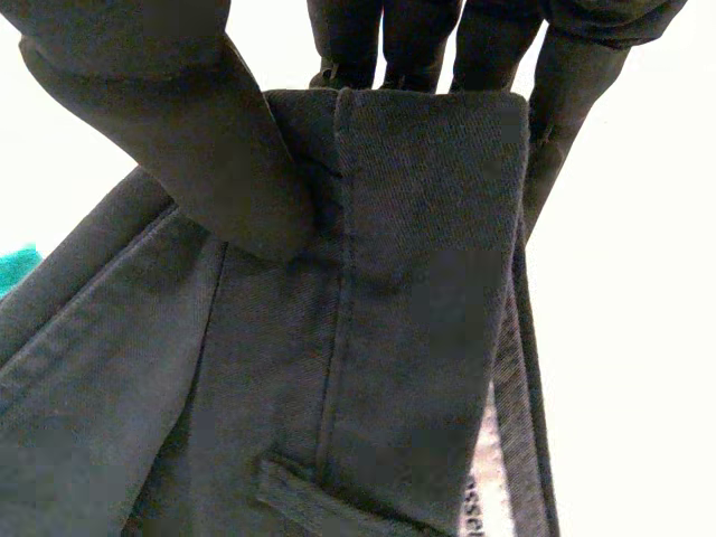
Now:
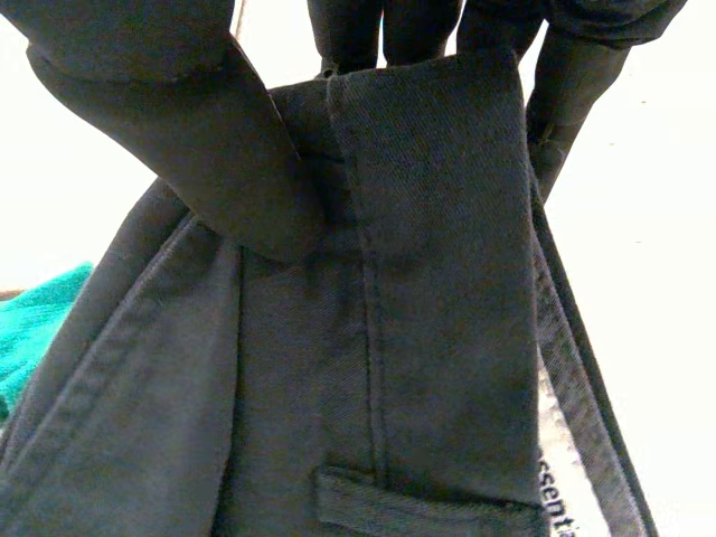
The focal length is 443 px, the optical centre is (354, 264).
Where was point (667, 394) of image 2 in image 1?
[604, 404]
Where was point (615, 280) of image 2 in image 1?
[563, 291]
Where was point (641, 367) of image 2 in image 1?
[582, 377]
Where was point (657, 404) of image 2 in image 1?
[594, 413]
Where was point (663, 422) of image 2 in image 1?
[599, 430]
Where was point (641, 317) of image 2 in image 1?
[585, 328]
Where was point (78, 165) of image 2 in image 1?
[27, 144]
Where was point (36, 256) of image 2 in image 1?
out of view
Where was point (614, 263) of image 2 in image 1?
[563, 275]
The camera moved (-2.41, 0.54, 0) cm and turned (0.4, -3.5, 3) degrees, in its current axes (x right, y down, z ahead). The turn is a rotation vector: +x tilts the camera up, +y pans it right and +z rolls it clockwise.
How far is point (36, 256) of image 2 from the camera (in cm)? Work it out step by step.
Match in image 1: out of view, so can't triangulate
Depth by eye ≈ 59.1 cm
